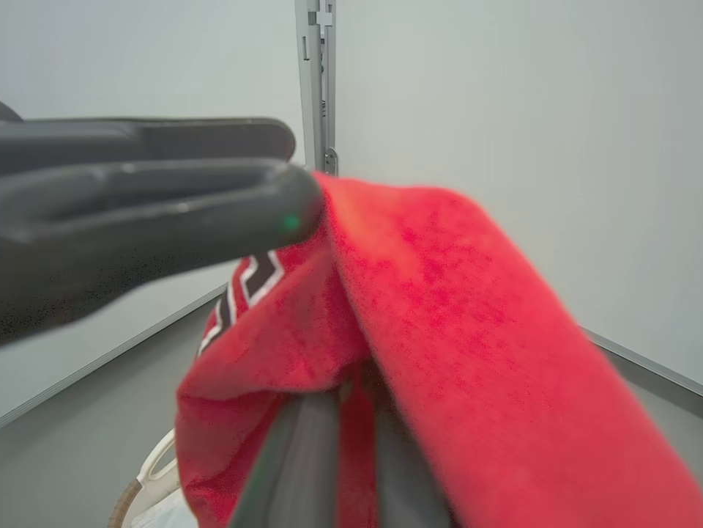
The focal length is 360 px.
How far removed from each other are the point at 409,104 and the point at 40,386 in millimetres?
726

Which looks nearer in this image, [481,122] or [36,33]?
[36,33]

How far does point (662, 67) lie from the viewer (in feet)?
1.32

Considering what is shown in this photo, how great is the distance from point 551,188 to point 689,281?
218 mm

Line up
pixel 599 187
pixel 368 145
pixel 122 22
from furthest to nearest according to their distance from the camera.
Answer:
pixel 368 145, pixel 599 187, pixel 122 22

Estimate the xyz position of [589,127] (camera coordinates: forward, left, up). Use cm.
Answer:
(47.6, -31.5, 18.1)

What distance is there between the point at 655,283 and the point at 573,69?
1.050 feet

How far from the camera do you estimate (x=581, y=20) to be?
1.396 feet

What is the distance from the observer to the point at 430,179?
0.66m

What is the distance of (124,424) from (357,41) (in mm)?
740

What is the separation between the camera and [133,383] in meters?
0.60

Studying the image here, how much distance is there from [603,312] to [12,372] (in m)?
0.88

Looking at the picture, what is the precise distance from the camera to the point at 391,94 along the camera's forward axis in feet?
2.07

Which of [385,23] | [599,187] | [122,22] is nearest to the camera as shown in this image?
[122,22]

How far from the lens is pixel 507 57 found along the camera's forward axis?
19.48 inches

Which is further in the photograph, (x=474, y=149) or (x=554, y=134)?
(x=474, y=149)

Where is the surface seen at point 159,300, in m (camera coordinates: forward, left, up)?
(0.595, 0.325, -0.062)

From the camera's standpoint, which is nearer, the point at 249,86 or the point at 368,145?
the point at 249,86

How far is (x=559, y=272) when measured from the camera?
0.59m

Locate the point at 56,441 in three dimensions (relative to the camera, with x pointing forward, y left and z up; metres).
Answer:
(0.507, 0.440, -0.265)

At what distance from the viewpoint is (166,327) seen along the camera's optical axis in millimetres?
696

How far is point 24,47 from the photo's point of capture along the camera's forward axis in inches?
13.28

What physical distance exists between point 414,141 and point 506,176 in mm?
172
